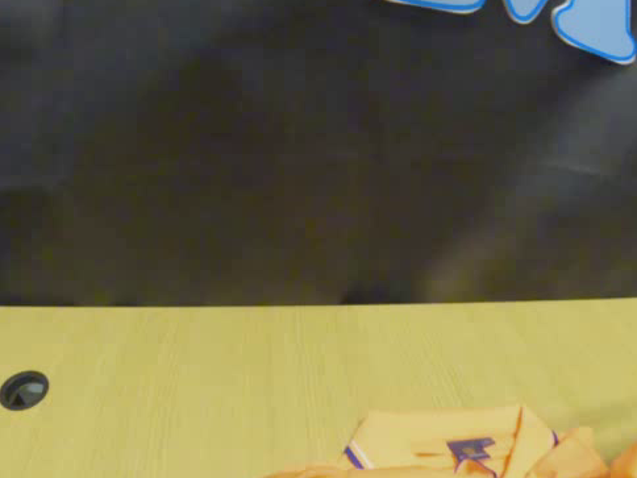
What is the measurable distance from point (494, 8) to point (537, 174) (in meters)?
0.235

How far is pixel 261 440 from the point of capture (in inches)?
12.65

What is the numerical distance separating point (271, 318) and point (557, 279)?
428mm

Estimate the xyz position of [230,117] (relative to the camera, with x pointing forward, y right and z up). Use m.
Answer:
(0.403, -0.085, 0.141)

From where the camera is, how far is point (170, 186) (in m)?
0.428

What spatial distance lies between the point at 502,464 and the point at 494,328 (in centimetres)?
24.5

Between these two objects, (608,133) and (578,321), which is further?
(578,321)

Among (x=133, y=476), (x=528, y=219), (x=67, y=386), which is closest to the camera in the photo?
(x=133, y=476)

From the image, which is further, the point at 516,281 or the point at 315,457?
the point at 516,281

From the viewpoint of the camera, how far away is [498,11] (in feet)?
1.205

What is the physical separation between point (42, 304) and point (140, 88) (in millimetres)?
349

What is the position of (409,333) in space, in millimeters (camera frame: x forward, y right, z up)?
(484, 111, -126)

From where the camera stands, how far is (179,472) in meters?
0.278

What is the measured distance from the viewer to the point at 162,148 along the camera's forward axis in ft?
1.333

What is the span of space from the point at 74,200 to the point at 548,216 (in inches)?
23.10

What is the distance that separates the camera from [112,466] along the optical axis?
271mm

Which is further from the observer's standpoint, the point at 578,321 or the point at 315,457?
the point at 578,321

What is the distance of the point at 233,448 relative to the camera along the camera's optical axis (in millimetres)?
310

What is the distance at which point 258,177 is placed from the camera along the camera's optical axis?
43.8cm

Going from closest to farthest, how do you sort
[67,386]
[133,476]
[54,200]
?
1. [133,476]
2. [67,386]
3. [54,200]

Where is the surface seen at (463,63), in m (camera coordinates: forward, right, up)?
(0.396, 0.155, 0.216)

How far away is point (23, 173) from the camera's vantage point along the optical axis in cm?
38.7

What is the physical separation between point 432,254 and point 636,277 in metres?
0.429
